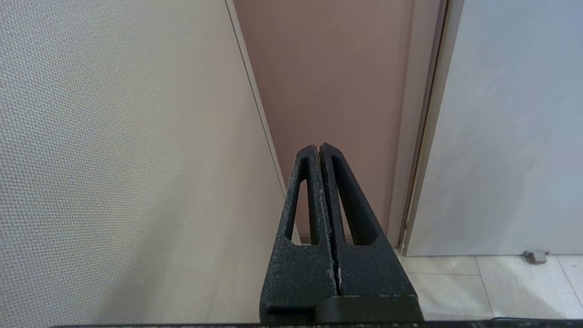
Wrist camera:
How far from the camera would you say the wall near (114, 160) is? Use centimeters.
20 centimeters

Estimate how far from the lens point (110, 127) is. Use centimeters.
20 centimeters

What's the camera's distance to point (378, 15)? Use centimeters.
44 centimeters

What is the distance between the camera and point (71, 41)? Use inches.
7 inches

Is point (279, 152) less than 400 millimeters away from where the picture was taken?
no

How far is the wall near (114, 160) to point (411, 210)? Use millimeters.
634 millimeters

